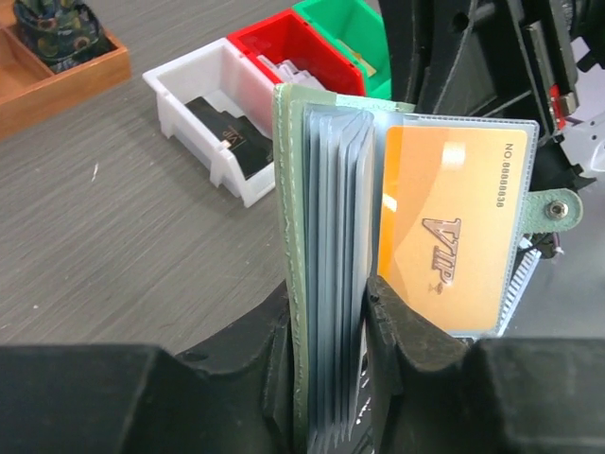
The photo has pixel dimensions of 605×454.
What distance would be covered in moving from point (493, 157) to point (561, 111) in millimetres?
56

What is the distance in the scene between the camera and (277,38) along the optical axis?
0.591m

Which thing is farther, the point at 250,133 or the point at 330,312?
the point at 250,133

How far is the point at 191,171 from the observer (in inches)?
20.49

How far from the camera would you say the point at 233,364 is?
0.068 m

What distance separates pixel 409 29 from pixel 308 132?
10.6cm

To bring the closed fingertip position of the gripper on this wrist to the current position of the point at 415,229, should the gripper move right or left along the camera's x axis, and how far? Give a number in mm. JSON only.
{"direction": "right", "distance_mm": 32}

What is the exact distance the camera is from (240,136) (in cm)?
52.6

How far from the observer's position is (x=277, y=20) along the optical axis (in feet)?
1.846

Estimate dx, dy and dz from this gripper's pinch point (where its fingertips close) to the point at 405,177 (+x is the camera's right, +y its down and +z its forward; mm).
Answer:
(27, -37, 1)

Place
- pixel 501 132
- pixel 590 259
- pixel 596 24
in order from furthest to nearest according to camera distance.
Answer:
pixel 590 259 > pixel 596 24 > pixel 501 132

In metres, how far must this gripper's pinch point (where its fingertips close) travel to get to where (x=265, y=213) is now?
0.378

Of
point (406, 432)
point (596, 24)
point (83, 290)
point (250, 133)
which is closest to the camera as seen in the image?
point (406, 432)

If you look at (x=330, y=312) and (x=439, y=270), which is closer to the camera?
(x=330, y=312)

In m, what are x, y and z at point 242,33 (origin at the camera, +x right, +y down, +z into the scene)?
(-0.076, -0.249, 0.534)

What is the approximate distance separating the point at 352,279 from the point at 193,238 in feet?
1.301

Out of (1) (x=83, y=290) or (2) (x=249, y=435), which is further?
(1) (x=83, y=290)

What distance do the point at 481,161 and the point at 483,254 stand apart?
3.8 cm

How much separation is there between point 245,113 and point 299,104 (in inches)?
19.34

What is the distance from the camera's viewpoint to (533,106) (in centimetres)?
16.7

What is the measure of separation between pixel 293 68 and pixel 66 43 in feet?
0.943

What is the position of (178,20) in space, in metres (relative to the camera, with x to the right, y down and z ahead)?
(-0.181, -0.304, 0.618)

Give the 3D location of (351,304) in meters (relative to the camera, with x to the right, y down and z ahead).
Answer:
(0.014, 0.022, 0.113)

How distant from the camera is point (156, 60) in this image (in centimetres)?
57.9

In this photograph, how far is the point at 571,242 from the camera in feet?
2.076

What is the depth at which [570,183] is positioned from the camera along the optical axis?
0.491 metres

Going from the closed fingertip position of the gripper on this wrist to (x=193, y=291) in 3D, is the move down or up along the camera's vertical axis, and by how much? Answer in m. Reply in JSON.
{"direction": "down", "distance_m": 0.052}
